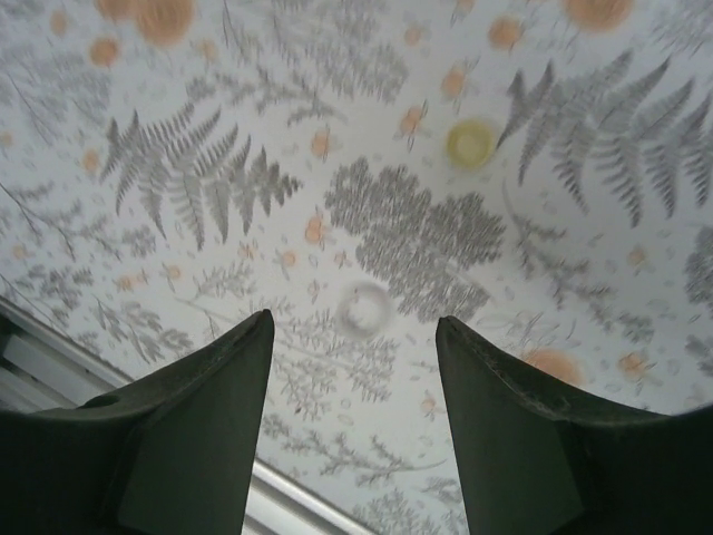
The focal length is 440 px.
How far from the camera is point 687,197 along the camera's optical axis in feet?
0.851

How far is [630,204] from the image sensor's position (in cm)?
26.5

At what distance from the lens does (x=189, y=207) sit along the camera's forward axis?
0.318 m

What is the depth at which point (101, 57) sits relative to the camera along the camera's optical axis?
1.069ft

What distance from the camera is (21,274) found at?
13.63 inches

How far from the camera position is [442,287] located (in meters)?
0.288

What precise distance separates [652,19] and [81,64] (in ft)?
1.285

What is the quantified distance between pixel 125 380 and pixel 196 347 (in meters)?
0.067

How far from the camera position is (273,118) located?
30.4 cm

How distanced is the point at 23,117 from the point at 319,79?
0.240 m

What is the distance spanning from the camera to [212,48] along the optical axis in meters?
0.310

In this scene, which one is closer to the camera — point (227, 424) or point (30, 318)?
point (227, 424)

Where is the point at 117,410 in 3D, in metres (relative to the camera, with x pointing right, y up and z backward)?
(-0.037, -0.022, -0.066)

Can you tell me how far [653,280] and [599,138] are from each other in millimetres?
92

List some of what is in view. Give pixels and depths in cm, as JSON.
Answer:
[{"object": "yellow cap", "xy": [470, 144], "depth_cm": 28.1}, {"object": "whitish cap", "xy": [367, 307], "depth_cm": 29.7}]

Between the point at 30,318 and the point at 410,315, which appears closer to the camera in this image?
the point at 410,315

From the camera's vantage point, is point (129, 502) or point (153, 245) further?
point (153, 245)

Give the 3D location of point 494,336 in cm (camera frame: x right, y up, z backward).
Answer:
(8.8, -4.5, -28.3)
